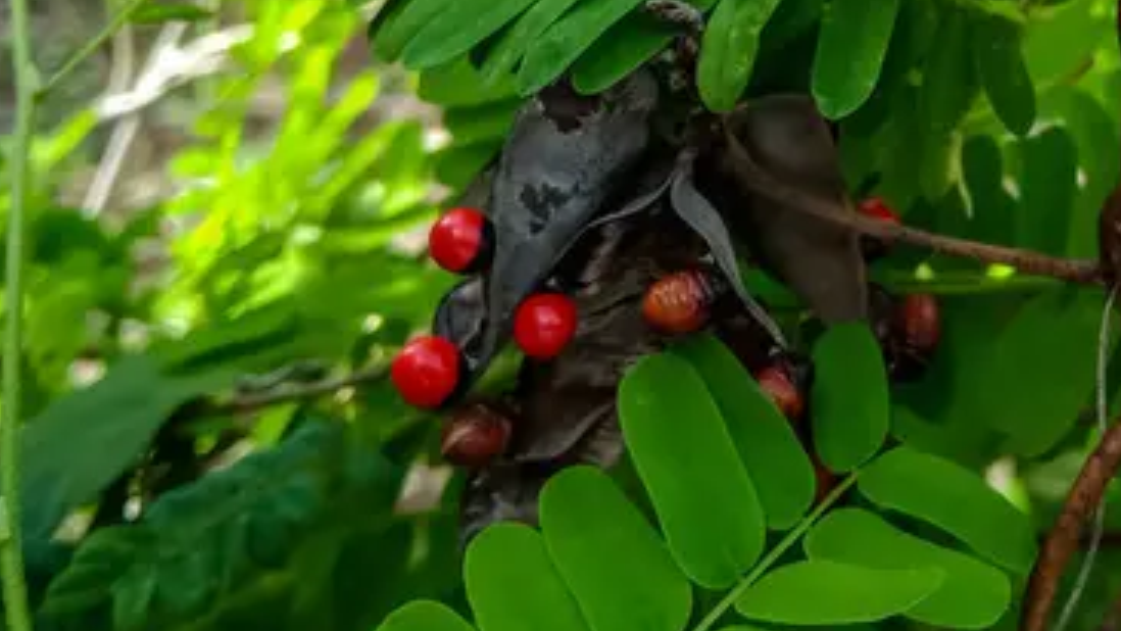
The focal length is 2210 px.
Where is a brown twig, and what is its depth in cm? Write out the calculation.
Pixel: (911, 234)
Opposite edges: (730, 166), (1098, 283)
Apparent size = √((1098 − 730)² + (283 − 166)²) = 386 px
Real size ≈ 3.2 cm
Distance = focal length × real size ÷ apparent size = 2210 × 3.2 ÷ 386 = 18.3 cm
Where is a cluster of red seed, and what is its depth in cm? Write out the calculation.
Pixel: (558, 332)
Opposite edges: (399, 350), (938, 307)
Apparent size = √((938 − 399)² + (350 − 307)²) = 541 px
Real size ≈ 4.4 cm
Distance = focal length × real size ÷ apparent size = 2210 × 4.4 ÷ 541 = 18.0 cm
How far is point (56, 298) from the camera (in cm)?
23.9
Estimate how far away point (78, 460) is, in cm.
20.6
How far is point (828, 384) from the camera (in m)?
0.186
